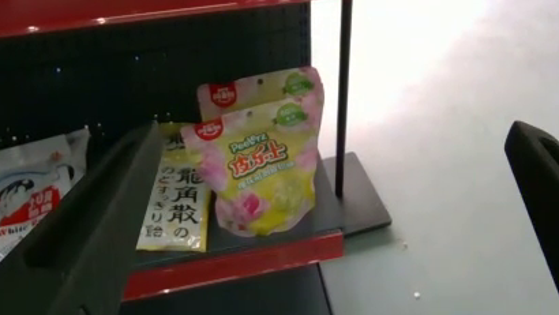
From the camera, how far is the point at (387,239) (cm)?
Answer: 132.1 cm.
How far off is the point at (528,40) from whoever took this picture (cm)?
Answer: Maybe 194.1 cm.
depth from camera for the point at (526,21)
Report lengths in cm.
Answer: Roughly 202.8 cm.
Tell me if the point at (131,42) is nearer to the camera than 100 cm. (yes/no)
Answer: Yes
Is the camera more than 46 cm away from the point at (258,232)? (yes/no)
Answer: Yes
